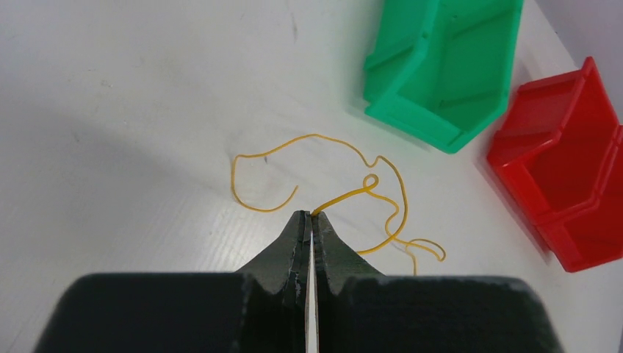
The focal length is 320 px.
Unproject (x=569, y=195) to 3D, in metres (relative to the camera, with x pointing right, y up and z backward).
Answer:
(0.332, -0.021, -0.394)

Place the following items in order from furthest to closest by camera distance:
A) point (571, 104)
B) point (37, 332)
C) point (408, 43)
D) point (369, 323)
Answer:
point (571, 104) → point (408, 43) → point (37, 332) → point (369, 323)

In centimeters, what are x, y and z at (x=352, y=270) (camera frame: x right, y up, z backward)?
(1.0, -2.2, -7.7)

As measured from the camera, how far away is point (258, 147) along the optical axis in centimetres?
26.8

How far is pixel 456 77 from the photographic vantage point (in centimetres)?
34.2

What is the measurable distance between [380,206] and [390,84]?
0.13 metres

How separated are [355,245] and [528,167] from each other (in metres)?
0.32

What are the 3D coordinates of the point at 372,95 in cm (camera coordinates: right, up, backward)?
(5.7, 8.0, -29.9)

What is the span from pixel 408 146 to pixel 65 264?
1.050 feet

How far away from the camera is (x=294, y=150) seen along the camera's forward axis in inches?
11.16

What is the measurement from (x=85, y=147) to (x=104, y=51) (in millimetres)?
69

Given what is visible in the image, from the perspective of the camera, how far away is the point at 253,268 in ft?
0.26

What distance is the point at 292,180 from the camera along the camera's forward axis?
0.28 m

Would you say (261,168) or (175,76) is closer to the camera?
(175,76)

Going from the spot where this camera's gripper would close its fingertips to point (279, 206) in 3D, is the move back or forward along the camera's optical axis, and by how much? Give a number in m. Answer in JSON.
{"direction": "forward", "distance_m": 0.126}

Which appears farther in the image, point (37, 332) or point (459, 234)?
point (459, 234)

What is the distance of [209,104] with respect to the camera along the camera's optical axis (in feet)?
0.82

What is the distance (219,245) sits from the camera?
0.25 metres

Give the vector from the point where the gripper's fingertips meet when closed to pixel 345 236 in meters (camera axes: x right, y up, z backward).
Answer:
(0.034, -0.037, -0.158)

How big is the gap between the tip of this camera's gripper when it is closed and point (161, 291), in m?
0.12

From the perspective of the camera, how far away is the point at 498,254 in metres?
0.42

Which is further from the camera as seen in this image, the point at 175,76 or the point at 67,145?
the point at 175,76

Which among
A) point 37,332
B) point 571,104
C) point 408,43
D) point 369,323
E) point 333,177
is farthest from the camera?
point 571,104

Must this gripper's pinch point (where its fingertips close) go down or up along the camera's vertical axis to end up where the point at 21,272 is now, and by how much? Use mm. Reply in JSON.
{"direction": "down", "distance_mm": 39}

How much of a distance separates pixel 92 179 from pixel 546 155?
55.5cm

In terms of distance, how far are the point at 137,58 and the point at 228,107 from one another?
0.07m

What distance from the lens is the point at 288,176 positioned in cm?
28.0
